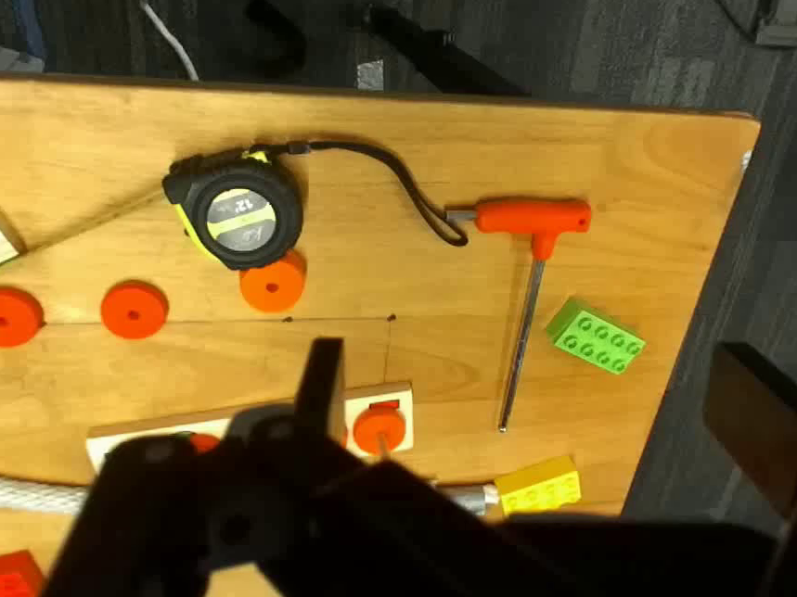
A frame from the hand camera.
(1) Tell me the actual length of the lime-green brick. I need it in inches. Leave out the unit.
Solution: 2.7
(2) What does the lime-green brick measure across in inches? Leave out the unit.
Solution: 1.5
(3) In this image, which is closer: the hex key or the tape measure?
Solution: tape measure
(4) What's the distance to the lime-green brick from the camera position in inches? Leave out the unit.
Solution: 18.9
